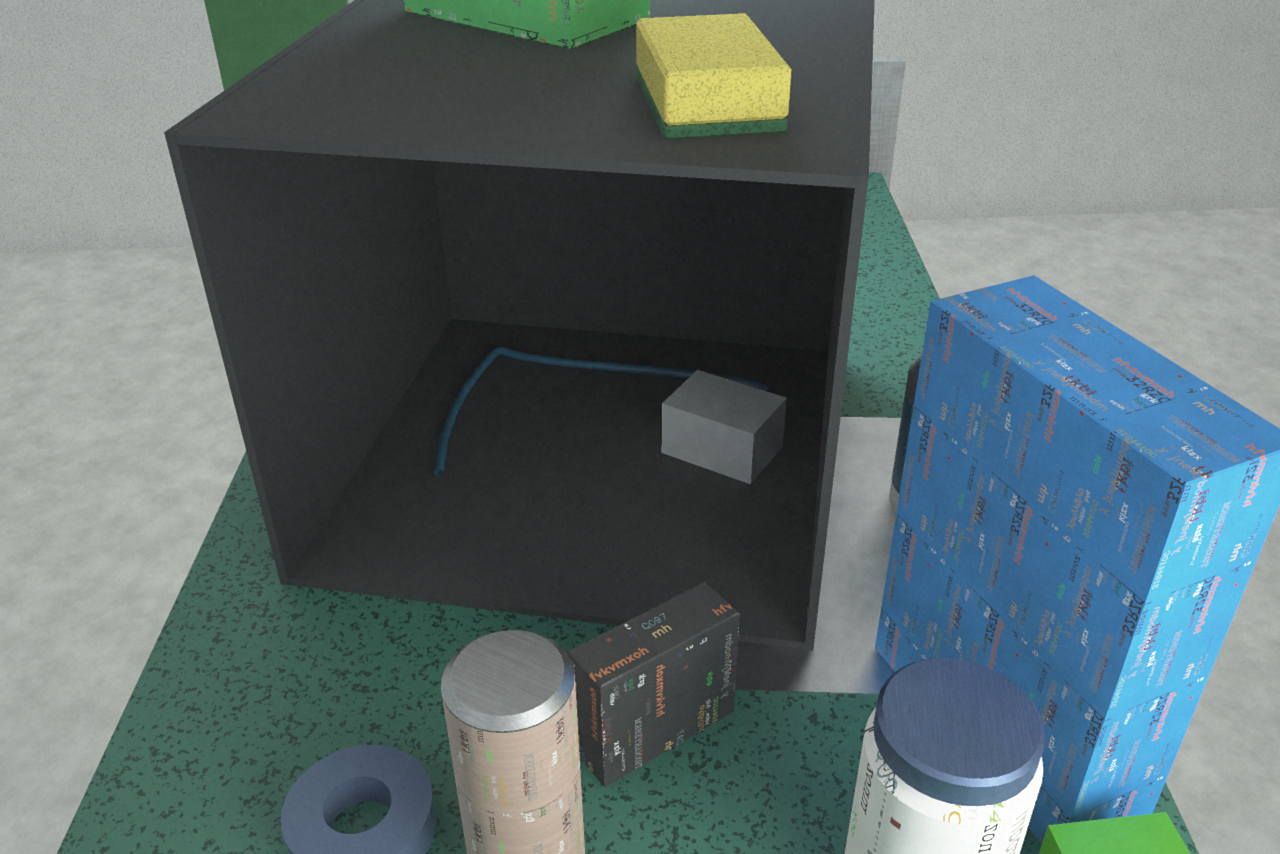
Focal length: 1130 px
How far is the surface at 1180,665 from where the picture was taken, in centimetres? Number only.

47.1

depth from camera for the can at 515,744
I need it in centimetres. Number only.

43.2

Tell me the distance from the viewpoint to the surface at 917,139. I need it in centimetres. Number only.

303.3

Give me the direct distance from the can at 515,744 to the block at 723,426. I need it in centimetres. Number only.

34.4

